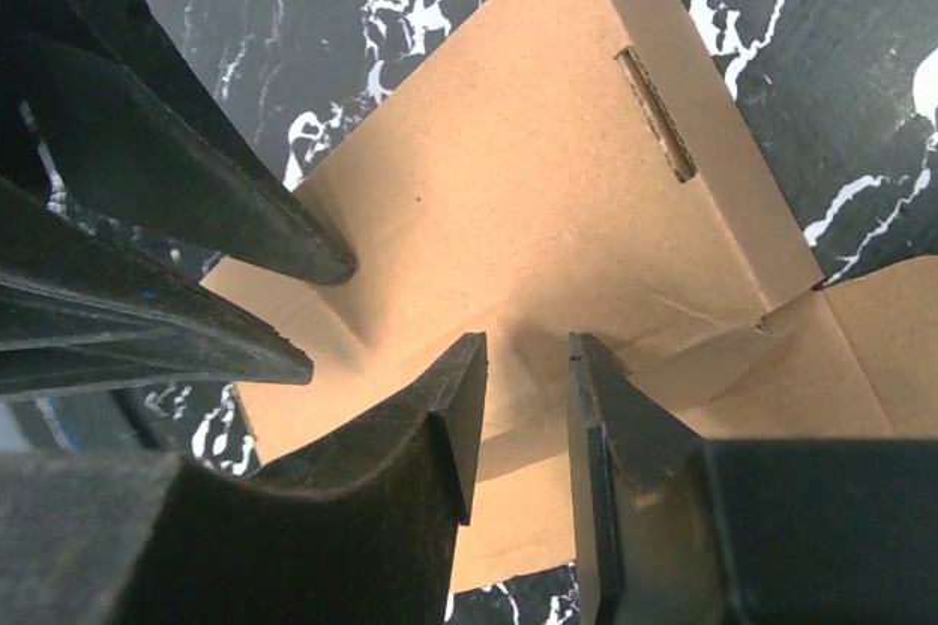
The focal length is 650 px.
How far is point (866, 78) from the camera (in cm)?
15.4
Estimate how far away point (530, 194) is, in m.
0.151
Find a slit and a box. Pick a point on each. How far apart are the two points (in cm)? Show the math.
Slit: pixel (656, 114), depth ≈ 13.5 cm
Box: pixel (551, 205), depth ≈ 14.8 cm
Difference in the image plane ≈ 2.8 cm
Depth difference = 14.8 − 13.5 = 1.3 cm
Straight-line distance = √(difference in the image plane² + depth difference²) = √(2.8² + 1.3²) = 3.1 cm
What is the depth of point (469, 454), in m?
0.123
